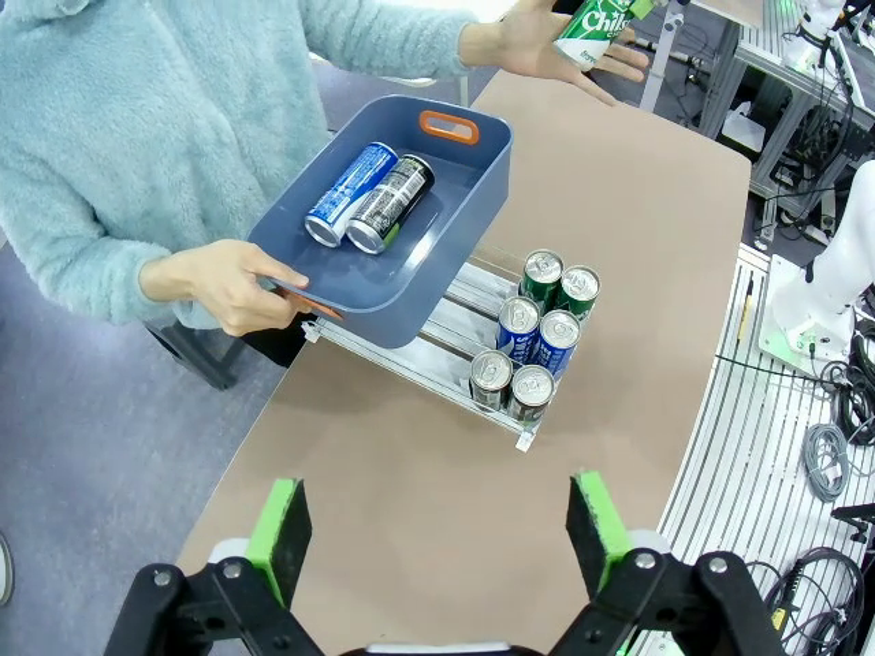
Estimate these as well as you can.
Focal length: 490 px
**Is the dark blue rectangular plastic bin at 460,212 to the left or right of the blue can at 326,222 in the image?**
right

**Tell me the move, in the camera's own directions (left/right, up/down, forward/back), that brings the dark can at 375,226 to where the dark blue rectangular plastic bin at 460,212 is. Answer in inches.**
3.5 in to the right, 0.2 in up, 1.7 in back

**Is the dark can at 375,226 narrow enough to fit in the gripper, which opens to 3 in? (Y/N)**
Y

**Judging by the image, which way, down or up, should the dark can at 375,226 go to reach the blue-and-white can at 561,327?**
down

